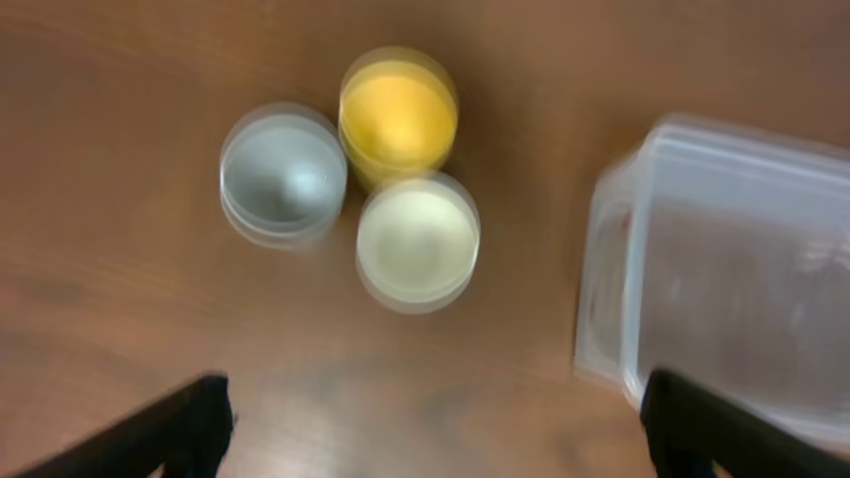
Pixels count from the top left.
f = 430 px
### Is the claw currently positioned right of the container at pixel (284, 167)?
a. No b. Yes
b.

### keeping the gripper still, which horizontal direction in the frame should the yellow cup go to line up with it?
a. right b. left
a.

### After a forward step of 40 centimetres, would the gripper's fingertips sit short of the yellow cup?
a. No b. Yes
a.

